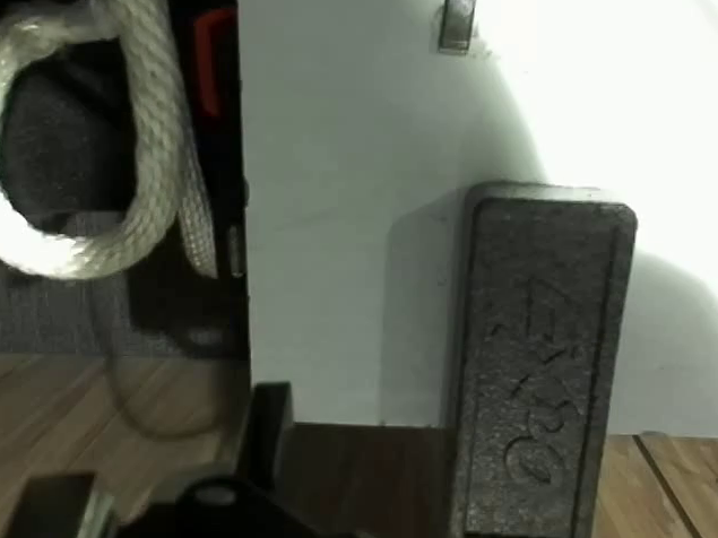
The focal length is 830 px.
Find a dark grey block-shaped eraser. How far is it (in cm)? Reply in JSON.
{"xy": [547, 232], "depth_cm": 25.4}
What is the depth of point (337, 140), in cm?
27.9
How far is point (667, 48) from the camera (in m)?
0.263
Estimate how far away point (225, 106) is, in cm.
31.6
